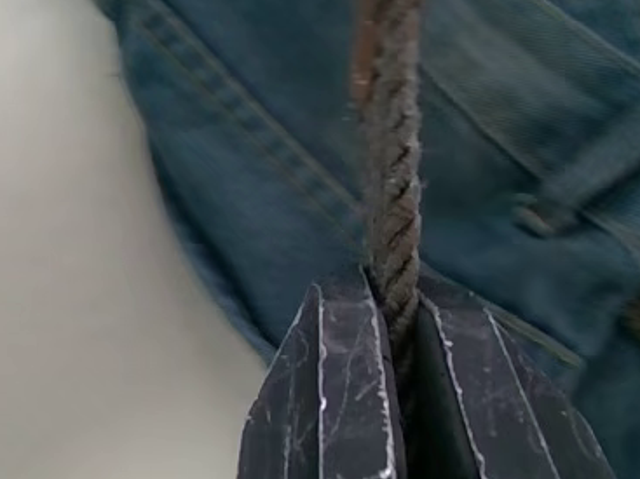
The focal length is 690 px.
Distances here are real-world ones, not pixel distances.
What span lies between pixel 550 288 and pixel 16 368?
0.155 meters

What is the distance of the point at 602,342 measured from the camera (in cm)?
16.6

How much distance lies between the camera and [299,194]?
0.187 metres

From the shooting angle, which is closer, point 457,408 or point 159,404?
point 457,408

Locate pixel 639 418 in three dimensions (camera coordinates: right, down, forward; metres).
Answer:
(0.078, 0.044, 0.165)

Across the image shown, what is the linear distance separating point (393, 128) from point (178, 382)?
0.136 metres

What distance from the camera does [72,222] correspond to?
0.214 metres

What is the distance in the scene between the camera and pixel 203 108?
0.649 ft

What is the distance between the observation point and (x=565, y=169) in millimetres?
176

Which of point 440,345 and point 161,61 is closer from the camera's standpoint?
point 440,345

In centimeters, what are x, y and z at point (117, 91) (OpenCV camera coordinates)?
(-6.6, -4.8, 22.2)

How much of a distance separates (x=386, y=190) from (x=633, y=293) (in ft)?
0.362

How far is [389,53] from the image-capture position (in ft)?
0.263

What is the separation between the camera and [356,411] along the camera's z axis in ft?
0.206

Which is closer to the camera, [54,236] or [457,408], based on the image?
[457,408]

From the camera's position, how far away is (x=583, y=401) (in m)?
0.166

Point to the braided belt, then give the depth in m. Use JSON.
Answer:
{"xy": [391, 208], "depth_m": 0.080}

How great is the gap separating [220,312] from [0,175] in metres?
0.090
